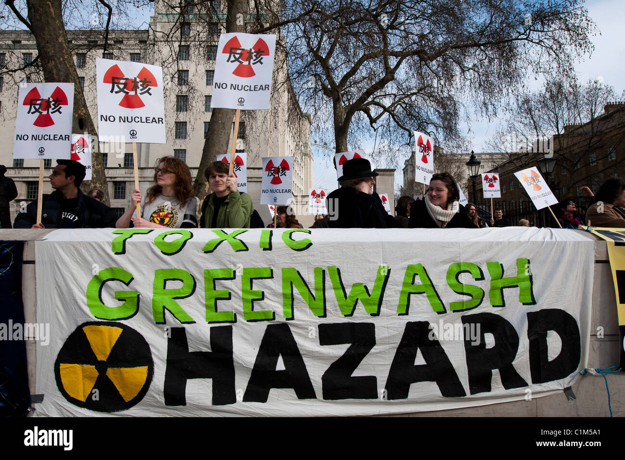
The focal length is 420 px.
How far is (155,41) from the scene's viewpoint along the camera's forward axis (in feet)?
42.2

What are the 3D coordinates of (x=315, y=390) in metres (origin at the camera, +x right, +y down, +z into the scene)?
(0.02, 1.12, 2.94)

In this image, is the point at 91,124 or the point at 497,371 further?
the point at 91,124

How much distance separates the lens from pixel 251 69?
4.61 metres

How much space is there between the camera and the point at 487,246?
10.2ft

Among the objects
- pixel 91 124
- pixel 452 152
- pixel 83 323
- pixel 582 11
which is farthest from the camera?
pixel 452 152

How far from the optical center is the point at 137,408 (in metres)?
2.89

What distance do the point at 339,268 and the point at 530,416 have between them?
1.69m

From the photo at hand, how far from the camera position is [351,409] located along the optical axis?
2.92 metres

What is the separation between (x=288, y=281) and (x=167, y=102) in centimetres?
1330

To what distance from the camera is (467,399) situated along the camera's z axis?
9.71ft

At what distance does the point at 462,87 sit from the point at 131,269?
13.3m

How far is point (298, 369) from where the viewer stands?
9.72 ft

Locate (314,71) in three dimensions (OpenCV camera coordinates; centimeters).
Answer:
(5, -507, 1351)

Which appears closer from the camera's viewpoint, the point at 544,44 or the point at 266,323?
the point at 266,323

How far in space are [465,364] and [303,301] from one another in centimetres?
123

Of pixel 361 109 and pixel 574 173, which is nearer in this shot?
pixel 361 109

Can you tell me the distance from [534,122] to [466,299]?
30097 mm

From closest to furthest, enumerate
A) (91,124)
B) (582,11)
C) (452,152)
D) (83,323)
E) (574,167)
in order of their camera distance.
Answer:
1. (83,323)
2. (91,124)
3. (582,11)
4. (452,152)
5. (574,167)

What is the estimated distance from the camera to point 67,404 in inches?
114

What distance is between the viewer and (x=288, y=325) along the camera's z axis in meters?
3.01

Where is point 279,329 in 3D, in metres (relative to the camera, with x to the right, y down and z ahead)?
(-0.23, 0.71, 3.01)

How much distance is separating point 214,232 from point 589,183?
116ft
